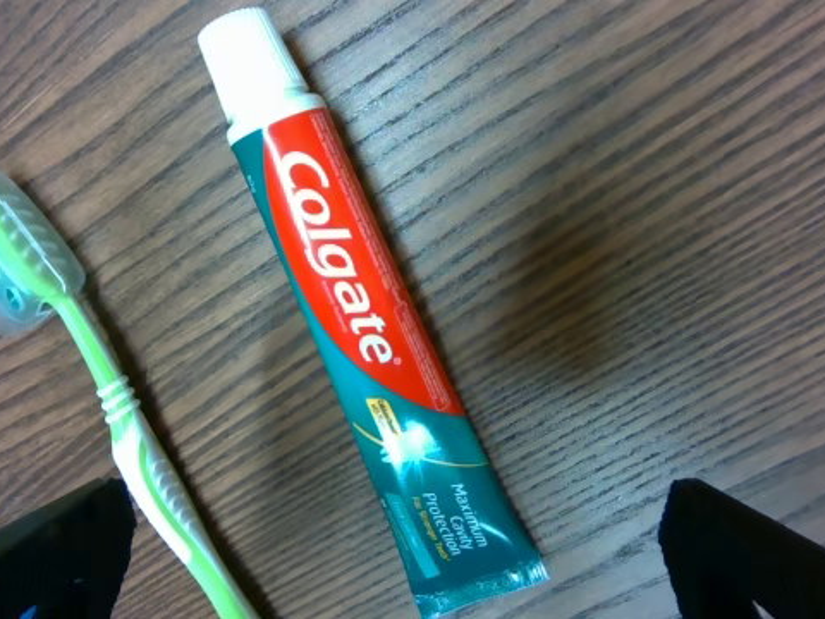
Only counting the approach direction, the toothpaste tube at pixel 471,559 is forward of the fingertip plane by 0.025m.
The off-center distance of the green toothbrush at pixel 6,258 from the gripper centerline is 0.089m left.
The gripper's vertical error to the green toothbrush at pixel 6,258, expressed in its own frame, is 0.028m up.
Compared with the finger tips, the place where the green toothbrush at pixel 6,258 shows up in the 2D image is higher.
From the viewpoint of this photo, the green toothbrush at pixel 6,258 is 0.129m away.
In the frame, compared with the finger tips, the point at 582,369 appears higher.
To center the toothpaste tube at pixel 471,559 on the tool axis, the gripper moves 0.020m right and 0.040m down.
